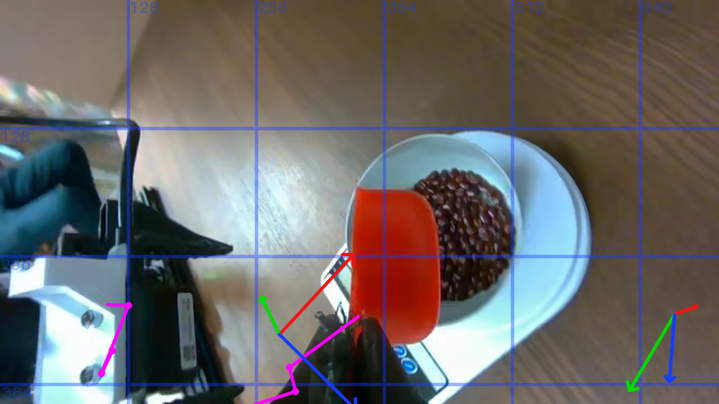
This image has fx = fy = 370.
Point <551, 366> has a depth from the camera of 0.250 m.
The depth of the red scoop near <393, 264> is 0.108 m.
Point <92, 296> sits 0.135 m from the camera.
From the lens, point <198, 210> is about 0.554 m away.
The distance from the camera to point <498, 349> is 0.251 m.
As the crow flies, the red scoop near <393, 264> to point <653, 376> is 0.218 m.
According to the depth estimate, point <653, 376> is 0.218 m from the camera.
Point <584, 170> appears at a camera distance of 0.254 m.
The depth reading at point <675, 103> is 0.229 m.
